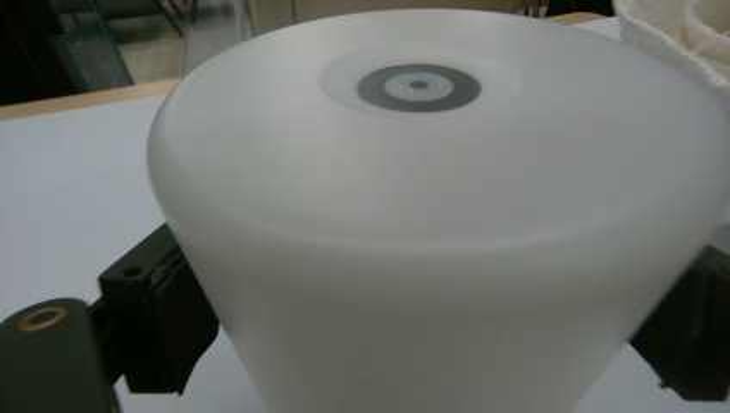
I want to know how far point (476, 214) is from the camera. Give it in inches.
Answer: 1.9
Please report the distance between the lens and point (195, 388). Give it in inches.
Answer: 5.6
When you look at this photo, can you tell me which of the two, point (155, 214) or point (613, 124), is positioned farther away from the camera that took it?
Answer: point (155, 214)
